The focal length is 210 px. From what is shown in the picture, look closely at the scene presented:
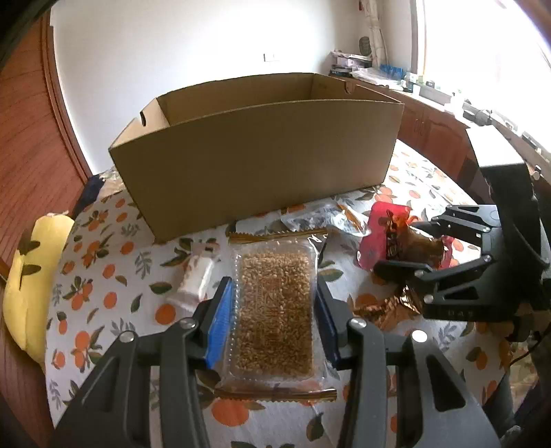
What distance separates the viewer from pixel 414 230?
0.173 metres

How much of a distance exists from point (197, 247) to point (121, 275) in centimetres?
10.1

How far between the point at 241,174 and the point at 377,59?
6.943ft

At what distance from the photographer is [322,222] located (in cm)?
20.1

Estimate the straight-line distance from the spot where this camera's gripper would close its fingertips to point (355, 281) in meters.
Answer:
0.086

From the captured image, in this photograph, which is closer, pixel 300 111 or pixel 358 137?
pixel 300 111

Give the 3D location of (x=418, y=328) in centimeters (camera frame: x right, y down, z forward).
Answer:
(12.4, 8.6, 13.6)

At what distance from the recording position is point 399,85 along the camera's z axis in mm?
1159

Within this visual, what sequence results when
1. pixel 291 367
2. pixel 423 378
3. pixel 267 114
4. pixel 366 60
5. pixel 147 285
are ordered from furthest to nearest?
1. pixel 366 60
2. pixel 147 285
3. pixel 267 114
4. pixel 291 367
5. pixel 423 378

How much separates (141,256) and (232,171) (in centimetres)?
14.2

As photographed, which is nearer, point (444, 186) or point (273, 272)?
point (273, 272)

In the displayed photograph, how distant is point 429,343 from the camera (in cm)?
5.7

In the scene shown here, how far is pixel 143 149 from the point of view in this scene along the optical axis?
13.7cm

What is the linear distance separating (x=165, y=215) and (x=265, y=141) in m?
0.120

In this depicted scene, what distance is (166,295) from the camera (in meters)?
0.172

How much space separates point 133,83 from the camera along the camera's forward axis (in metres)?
1.155

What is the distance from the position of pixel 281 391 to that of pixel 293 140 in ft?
0.617

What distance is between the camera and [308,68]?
1624mm

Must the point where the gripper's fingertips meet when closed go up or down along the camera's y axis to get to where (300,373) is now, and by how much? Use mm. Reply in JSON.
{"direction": "down", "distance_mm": 37}

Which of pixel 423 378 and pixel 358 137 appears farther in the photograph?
pixel 358 137

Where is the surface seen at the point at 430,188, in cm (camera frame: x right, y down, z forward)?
(25.2, -6.4, 26.9)

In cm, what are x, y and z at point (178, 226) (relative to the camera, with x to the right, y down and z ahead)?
(-10.2, -0.1, 20.9)

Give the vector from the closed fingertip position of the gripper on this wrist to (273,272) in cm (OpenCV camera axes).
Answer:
(0.0, -1.0, -1.2)

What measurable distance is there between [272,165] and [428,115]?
1.416m

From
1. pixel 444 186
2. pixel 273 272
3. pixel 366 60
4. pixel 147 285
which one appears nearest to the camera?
pixel 273 272

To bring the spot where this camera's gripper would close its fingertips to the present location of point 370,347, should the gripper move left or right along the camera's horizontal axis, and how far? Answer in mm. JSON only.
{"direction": "right", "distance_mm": 35}

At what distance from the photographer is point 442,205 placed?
0.240m
